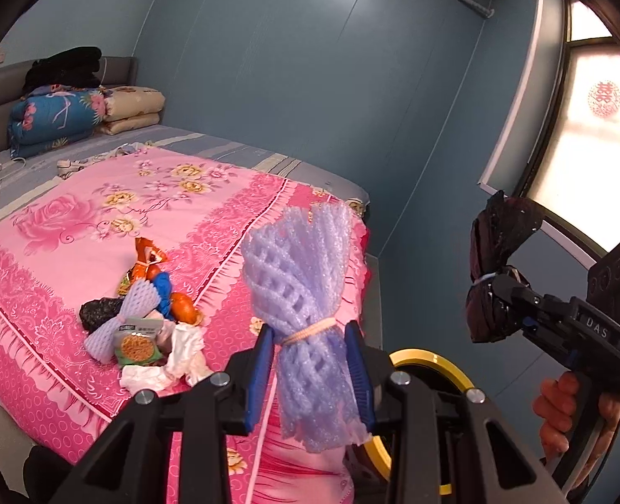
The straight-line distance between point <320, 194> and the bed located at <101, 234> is seventy-eight centimetres.
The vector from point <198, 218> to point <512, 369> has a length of eighty-seven centimetres.
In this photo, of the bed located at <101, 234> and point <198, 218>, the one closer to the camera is the bed located at <101, 234>.
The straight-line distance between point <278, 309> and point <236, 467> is twenty-six centimetres.
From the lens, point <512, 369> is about thirty-eight centimetres away.
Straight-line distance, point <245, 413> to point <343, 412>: five centimetres.
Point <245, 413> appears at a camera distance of six centimetres.
